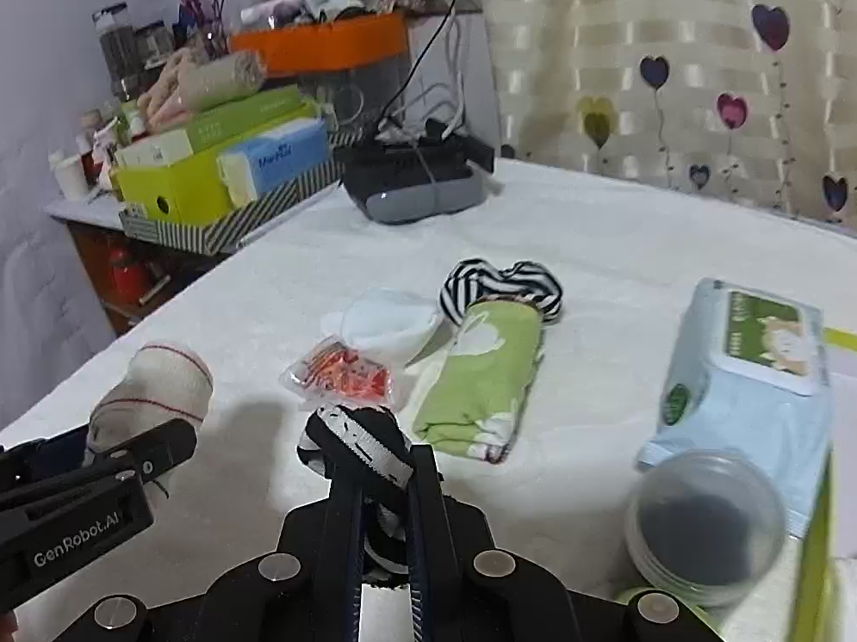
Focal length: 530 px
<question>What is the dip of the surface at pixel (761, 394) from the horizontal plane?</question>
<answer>30 deg.</answer>
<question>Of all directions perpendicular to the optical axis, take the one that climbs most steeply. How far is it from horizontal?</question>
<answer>54 deg.</answer>
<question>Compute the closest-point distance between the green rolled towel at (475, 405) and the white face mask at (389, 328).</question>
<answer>15 millimeters.</answer>
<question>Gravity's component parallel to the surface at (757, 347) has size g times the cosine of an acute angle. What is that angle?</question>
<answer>84 deg.</answer>
